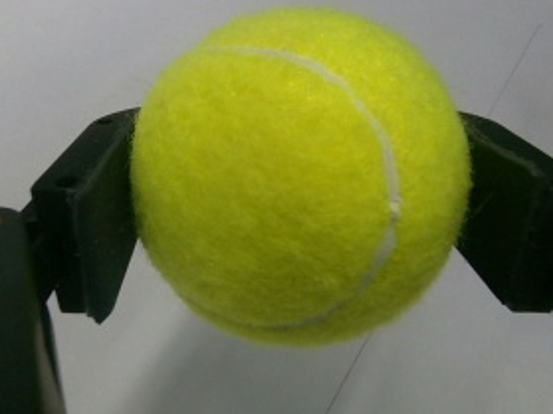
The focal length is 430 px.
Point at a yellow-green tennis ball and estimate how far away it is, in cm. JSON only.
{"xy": [300, 163], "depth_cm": 7.2}
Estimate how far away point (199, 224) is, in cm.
7.9
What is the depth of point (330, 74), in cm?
7.4
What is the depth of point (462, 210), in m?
0.085
